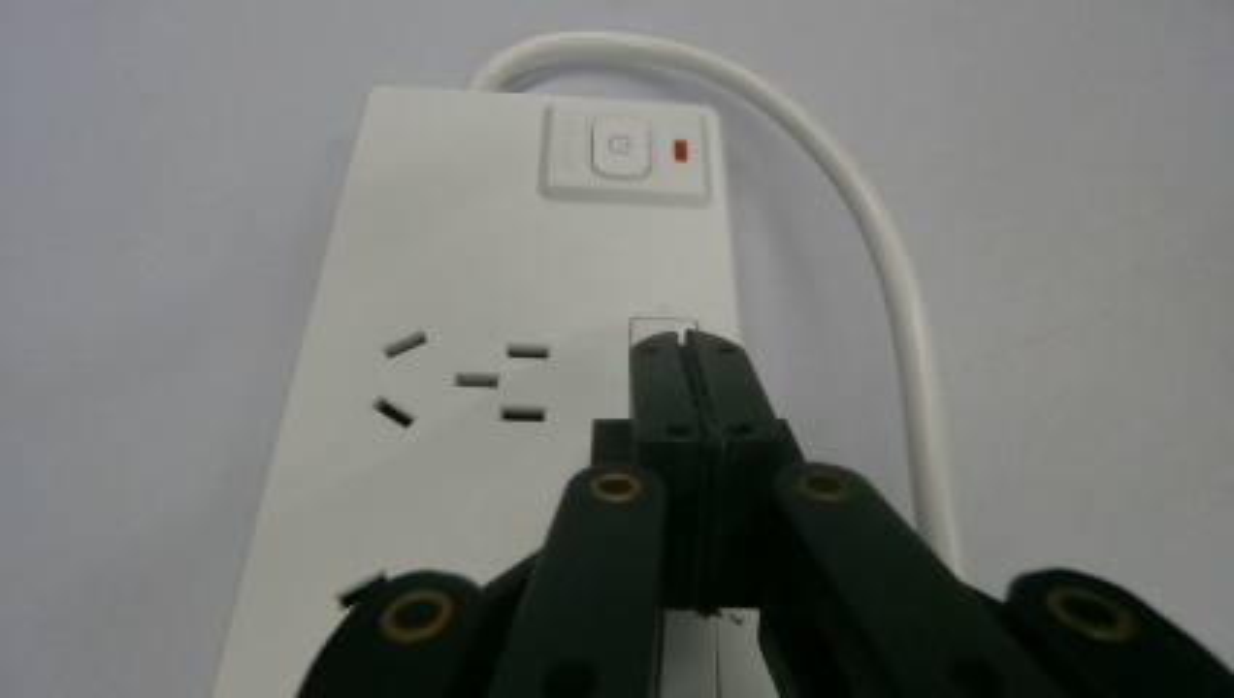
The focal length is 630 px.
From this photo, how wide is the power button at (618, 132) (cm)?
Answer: 1.3 centimeters, roughly.
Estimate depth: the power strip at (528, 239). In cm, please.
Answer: 13.3 centimeters.
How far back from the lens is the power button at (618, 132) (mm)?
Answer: It's roughly 146 millimeters from the lens.
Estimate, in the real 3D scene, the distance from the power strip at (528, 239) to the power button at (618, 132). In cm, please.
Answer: About 3.5 centimeters.
